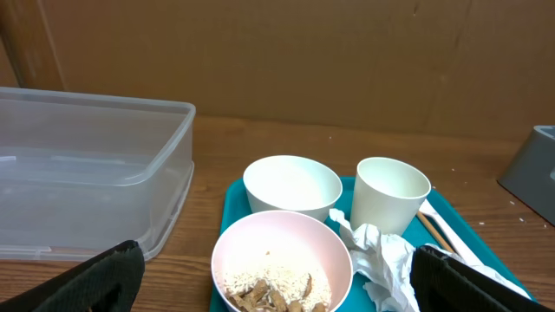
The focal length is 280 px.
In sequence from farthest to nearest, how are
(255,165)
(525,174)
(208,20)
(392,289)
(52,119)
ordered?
(208,20)
(525,174)
(52,119)
(255,165)
(392,289)

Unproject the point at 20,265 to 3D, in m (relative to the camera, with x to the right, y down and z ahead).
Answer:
(-0.243, 0.103, 0.263)

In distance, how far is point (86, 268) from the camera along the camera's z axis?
7.1cm

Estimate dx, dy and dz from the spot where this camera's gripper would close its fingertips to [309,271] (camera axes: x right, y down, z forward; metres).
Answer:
(0.029, 0.073, 0.166)

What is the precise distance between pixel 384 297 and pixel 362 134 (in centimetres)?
40.2

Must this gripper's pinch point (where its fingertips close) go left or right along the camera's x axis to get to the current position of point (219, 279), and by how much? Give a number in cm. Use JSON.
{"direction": "left", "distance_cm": 4.8}

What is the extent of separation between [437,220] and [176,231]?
1.052 ft

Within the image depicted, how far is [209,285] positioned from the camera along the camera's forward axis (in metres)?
0.265

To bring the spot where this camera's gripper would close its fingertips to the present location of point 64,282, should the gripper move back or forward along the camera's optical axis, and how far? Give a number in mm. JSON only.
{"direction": "back", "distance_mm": 31}

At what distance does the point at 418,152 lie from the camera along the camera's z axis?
0.547 m

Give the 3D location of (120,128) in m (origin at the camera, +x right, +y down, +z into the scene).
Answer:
(-0.224, -0.040, 0.398)

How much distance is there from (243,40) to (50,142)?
35.8cm

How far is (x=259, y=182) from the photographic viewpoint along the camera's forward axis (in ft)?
1.181

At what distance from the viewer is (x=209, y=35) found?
0.528m

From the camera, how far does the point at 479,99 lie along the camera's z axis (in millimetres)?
598

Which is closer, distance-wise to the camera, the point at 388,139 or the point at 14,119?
the point at 14,119

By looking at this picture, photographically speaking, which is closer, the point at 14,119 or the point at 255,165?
the point at 255,165

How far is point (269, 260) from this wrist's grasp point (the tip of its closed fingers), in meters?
0.180

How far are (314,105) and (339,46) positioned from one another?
12.7 cm

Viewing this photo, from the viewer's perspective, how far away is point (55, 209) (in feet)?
0.797

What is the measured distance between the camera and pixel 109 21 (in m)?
0.514

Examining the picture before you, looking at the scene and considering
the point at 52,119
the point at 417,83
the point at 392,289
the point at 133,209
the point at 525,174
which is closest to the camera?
the point at 392,289

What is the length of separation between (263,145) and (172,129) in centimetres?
17.4

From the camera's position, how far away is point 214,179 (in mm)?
413

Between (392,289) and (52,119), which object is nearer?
(392,289)

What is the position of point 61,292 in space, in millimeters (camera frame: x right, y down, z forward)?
(-47, 30, 61)

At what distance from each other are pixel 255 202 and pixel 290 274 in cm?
8.7
